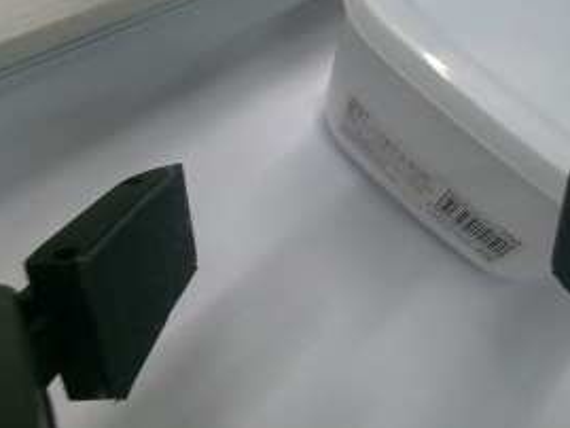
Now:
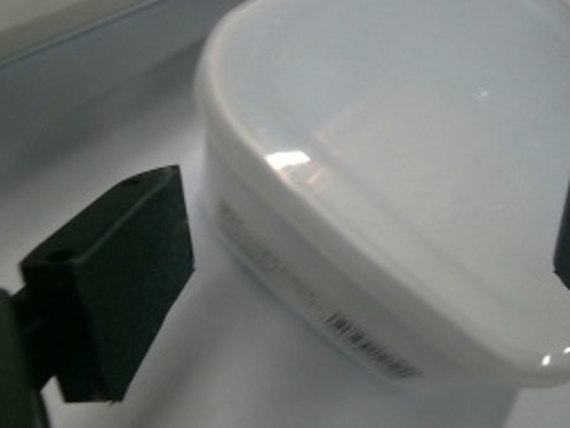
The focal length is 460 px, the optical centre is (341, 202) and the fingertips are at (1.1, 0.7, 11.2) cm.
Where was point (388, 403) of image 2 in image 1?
[485, 295]
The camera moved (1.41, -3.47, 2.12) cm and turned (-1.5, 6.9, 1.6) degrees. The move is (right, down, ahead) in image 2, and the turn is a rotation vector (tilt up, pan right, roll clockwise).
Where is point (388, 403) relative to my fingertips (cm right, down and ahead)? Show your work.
Match in image 1: (485, 295)
Lens distortion: small
Without the rotation = (485, 295) rotated by (1.5, -6.9, -1.6) degrees = (428, 277)
Parallax in y = 277 − 403 = -126 px
Pixels from centre = 277 − 202 = 75 px
Depth = (focal length × move down − pixels from centre × move ahead) ÷ parallax = (460 × (-3.47) − 75 × 2.12) ÷ (-126) = (-1596.2 − 159) ÷ (-126) = -1755.2 ÷ (-126) = 13.9 cm
Right of the camera = (x − centre x) × depth ÷ focal length = (388 − 341) × 13.9 ÷ 460 = 1.4 cm
Down from the camera = (y − centre y) × depth ÷ focal length = (403 − 202) × 13.9 ÷ 460 = 6.1 cm
From the fingertips = (right, down, depth) − fingertips = (1.4, 6.1, 13.9) − (1.1, 0.7, 11.2) = (0.3, 5.4, 2.7) cm
If I closed now, would that point be between the fingertips? no
